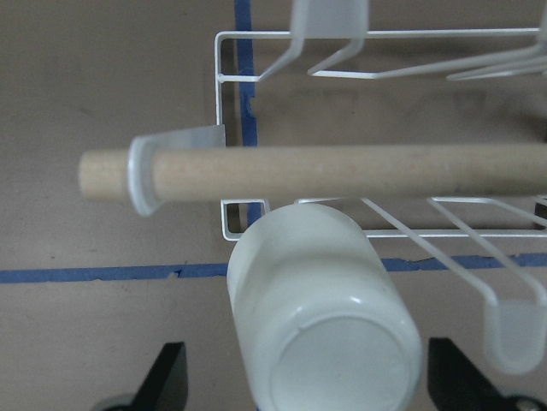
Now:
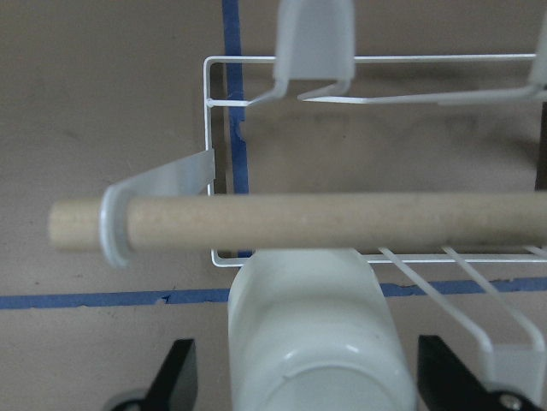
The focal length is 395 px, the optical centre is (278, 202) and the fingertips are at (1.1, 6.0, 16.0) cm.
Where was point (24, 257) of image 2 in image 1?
[40, 232]
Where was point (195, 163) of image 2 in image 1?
[207, 135]
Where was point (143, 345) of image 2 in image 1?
[155, 318]
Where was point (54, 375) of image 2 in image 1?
[70, 347]
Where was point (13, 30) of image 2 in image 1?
[26, 9]
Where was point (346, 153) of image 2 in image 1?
[355, 129]
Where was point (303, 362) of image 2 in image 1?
[316, 313]
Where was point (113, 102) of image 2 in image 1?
[125, 79]
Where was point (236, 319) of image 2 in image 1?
[242, 283]
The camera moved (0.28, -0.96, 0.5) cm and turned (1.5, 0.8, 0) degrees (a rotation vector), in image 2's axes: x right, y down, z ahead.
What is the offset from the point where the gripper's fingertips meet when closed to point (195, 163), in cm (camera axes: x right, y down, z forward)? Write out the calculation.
Match in image 1: (207, 135)
Lens distortion: small
Without the rotation = (207, 135) rotated by (-1.5, -0.8, 0) degrees = (202, 145)
Shift in y = 145 - 163 = -18 px
Pixels from centre = 145 - 202 = -57 px
Depth = (focal length · move down - pixels from centre · move ahead) / shift = (395 · (-0.96) - (-57) · 0.5) / (-18) = (-379.2 - (-28.5)) / (-18) = -350.7 / (-18) = 19.5 cm
Right of the camera = (x - centre x) · depth / focal length = (195 - 278) · 19.5 / 395 = -4.1 cm
Down from the camera = (y - centre y) · depth / focal length = (163 - 202) · 19.5 / 395 = -1.9 cm
Offset = (right, down, depth) - fingertips = (-4.1, -1.9, 19.5) - (1.1, 6.0, 16.0) = (-5.2, -7.9, 3.5) cm
Between the fingers? no
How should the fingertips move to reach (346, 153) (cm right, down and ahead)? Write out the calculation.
Match in image 1: (355, 129)
Lens distortion: small
Without the rotation = (355, 129) rotated by (-1.5, -0.8, 0) degrees = (349, 140)
Shift in y = 140 - 153 = -13 px
Pixels from centre = 140 - 202 = -62 px
Depth = (focal length · move down - pixels from centre · move ahead) / shift = (395 · (-0.96) - (-62) · 0.5) / (-13) = (-379.2 - (-31)) / (-13) = -348.2 / (-13) = 26.8 cm
Right of the camera = (x - centre x) · depth / focal length = (346 - 278) · 26.8 / 395 = 4.6 cm
Down from the camera = (y - centre y) · depth / focal length = (153 - 202) · 26.8 / 395 = -3.3 cm
Offset = (right, down, depth) - fingertips = (4.6, -3.3, 26.8) - (1.1, 6.0, 16.0) = (3.5, -9.3, 10.8) cm
Between the fingers? no
